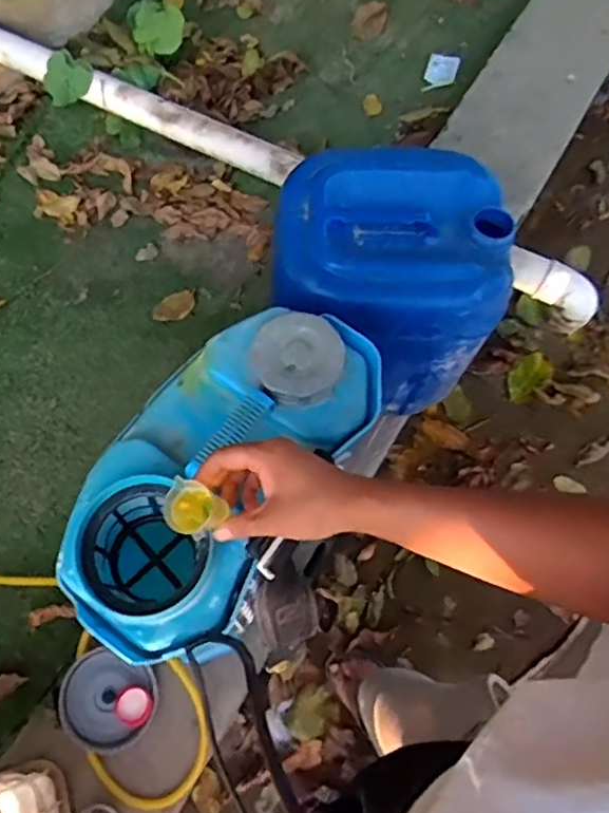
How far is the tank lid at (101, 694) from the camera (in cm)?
91.3
